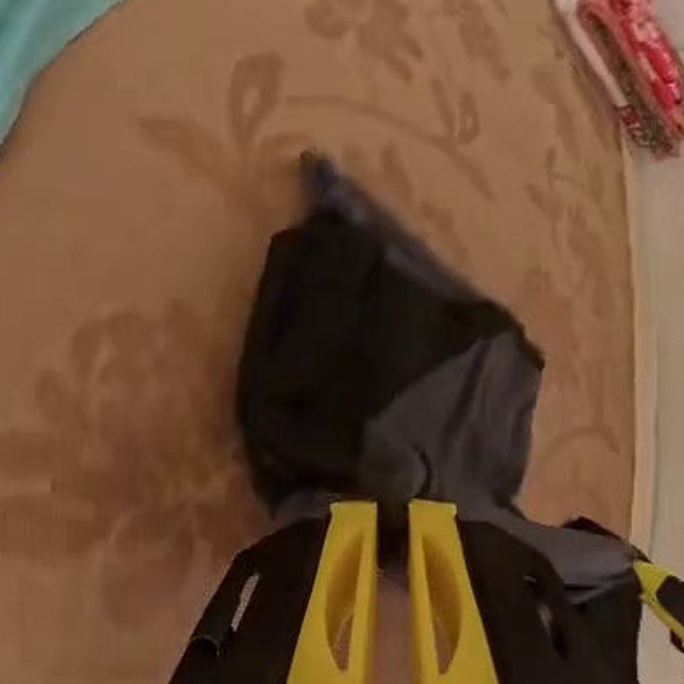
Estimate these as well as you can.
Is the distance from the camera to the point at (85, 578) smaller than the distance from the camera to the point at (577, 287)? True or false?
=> True
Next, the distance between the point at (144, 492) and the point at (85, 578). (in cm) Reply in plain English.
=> Straight-line distance, the point at (144, 492) to the point at (85, 578): 5.3 cm.
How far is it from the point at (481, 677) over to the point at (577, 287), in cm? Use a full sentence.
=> The direct distance between the point at (481, 677) and the point at (577, 287) works out to 71.8 cm.
